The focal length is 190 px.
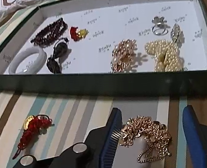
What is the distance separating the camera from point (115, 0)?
31.9 cm

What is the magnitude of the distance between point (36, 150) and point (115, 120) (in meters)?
0.116

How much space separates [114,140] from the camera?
0.096 metres

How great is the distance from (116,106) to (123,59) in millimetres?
57

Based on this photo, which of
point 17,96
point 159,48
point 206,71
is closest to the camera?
point 206,71

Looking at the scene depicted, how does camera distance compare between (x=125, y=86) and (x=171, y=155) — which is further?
(x=125, y=86)

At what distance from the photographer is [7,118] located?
22.1cm

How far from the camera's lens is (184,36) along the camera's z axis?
217mm

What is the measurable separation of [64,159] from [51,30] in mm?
294

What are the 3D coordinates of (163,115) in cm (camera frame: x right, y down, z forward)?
(5.3, 2.9, 15.8)

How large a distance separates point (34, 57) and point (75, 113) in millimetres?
149

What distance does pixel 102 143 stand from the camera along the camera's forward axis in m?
0.086

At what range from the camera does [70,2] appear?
349 mm

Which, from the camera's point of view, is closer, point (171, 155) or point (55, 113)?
point (171, 155)

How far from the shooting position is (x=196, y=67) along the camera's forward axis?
0.584ft

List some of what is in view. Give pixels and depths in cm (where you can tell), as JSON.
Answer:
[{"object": "white floor", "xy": [91, 60], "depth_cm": 24.0}, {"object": "ring", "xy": [158, 27]}, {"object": "gold chain", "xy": [149, 136]}, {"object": "white bangle", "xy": [27, 60]}]

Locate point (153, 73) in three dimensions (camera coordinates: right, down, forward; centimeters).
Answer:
(4.1, -0.8, 14.6)

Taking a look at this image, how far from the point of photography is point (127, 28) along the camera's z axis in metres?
0.265
